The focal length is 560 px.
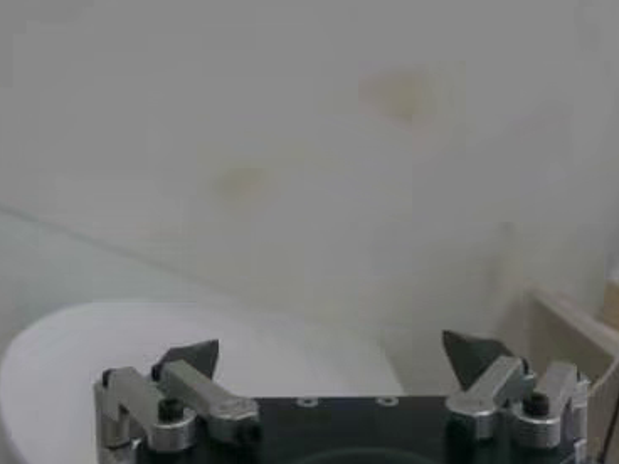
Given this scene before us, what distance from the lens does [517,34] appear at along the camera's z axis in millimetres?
697

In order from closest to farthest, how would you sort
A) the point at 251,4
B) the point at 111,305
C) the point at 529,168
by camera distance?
the point at 111,305, the point at 251,4, the point at 529,168

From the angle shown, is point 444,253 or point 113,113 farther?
point 444,253

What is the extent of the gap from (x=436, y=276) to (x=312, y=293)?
0.173m

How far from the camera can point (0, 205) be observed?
2.248 feet

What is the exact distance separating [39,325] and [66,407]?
83 millimetres

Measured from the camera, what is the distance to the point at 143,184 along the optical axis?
0.698 m

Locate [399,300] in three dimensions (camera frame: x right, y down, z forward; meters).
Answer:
(0.124, 0.094, 0.770)

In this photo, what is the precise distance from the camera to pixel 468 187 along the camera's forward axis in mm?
740

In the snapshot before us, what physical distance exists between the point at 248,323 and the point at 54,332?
0.858 ft

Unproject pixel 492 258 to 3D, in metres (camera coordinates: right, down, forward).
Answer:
(0.253, 0.036, 0.768)

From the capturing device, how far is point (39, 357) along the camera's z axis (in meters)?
0.403

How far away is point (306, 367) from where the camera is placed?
598 mm

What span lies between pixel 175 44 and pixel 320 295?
1.215ft

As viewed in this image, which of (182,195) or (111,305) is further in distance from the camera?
(182,195)

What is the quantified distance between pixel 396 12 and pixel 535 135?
0.247 metres

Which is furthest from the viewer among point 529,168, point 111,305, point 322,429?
point 529,168

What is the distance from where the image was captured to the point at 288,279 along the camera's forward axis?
29.44 inches

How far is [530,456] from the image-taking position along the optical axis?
0.148m

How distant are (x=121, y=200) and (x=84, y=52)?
0.184 metres

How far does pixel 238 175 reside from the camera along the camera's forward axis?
70.7cm

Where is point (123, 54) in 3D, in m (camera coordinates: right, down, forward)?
(-0.224, -0.214, 0.662)

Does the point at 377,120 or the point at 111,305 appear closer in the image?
the point at 111,305
